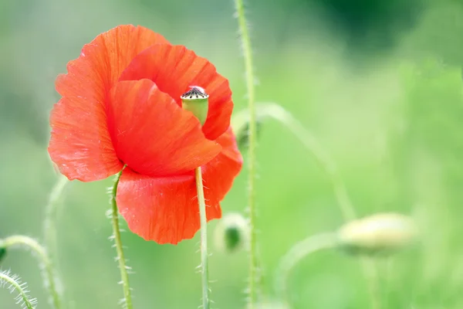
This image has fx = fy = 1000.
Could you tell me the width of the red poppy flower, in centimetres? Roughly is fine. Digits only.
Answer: 6
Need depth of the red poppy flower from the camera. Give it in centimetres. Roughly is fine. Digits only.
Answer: 29
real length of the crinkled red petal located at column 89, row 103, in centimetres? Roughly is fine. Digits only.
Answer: 5
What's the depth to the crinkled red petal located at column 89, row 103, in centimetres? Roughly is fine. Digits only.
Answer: 29
